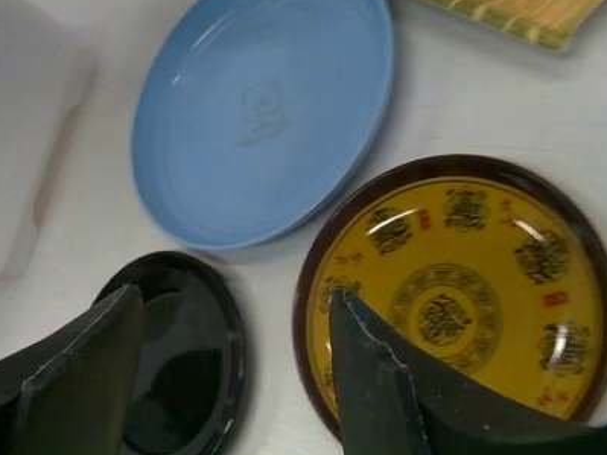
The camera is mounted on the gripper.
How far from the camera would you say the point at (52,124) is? Roughly 19.1 in from the viewpoint.
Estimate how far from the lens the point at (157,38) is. 18.8 in.
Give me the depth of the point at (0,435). Close to 2.6 in.
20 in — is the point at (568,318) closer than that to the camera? Yes.
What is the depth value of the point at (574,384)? The camera is 9.5 in from the point at (574,384).
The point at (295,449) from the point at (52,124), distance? Somewhere around 13.3 in.
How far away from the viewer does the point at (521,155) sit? 11.4 in or so.
